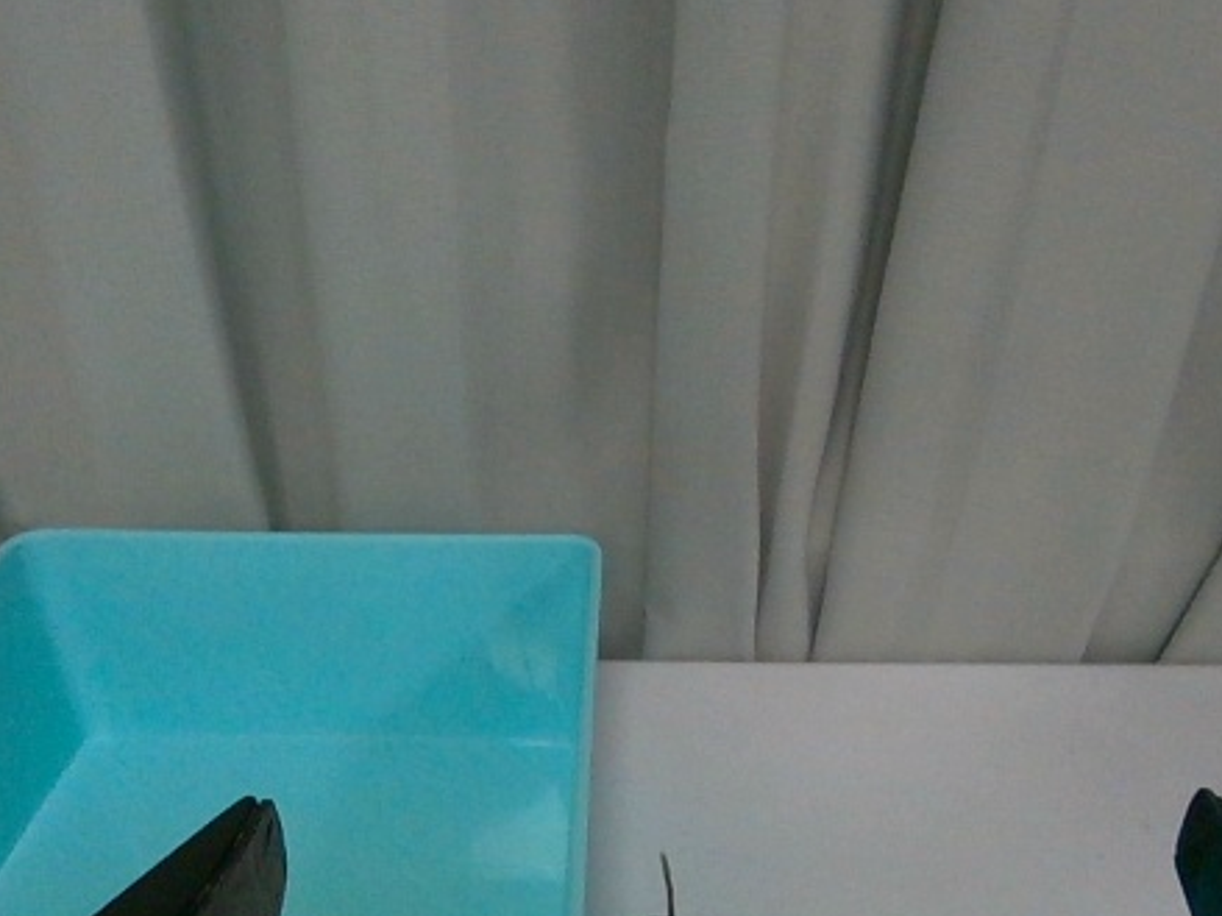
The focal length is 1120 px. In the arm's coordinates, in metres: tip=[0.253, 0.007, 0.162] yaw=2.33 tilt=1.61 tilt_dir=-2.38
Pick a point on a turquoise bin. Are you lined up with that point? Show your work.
Turquoise bin: at (313, 549)
Spot straight below the gripper: below the image
Error right in the image ≈ -0.127 m
Error up in the image ≈ 0.323 m
Image right, in the arm's axes = (cos(yaw), sin(yaw)) = (cos(2.33), sin(2.33)) = (-0.688, 0.725)
Image up, in the arm's axes = (-sin(yaw), cos(yaw)) = (-0.725, -0.688)
Move = error right × image right + error up × image up = -0.127 × (-0.688, 0.725) + 0.323 × (-0.725, -0.688) = (-0.147, -0.314) m
Target = tip + move = (0.253, 0.007) + (-0.147, -0.314) = (0.106, -0.307) m
Length of the move = √((-0.147)² + (-0.314)²) = 0.347 m
Lined up (within 0.02 m)? 0.347 ≥ 0.02, so no
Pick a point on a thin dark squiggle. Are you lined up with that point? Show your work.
Thin dark squiggle: at (669, 903)
Spot straight below the gripper: below the image
Error right in the image ≈ 0.019 m
Error up in the image ≈ 0.240 m
Image right, in the arm's axes = (cos(yaw), sin(yaw)) = (cos(2.33), sin(2.33)) = (-0.688, 0.725)
Image up, in the arm's axes = (-sin(yaw), cos(yaw)) = (-0.725, -0.688)
Move = error right × image right + error up × image up = 0.019 × (-0.688, 0.725) + 0.240 × (-0.725, -0.688) = (-0.187, -0.151) m
Target = tip + move = (0.253, 0.007) + (-0.187, -0.151) = (0.066, -0.144) m
Length of the move = √((-0.187)² + (-0.151)²) = 0.240 m
Lined up (within 0.02 m)? 0.240 ≥ 0.02, so no
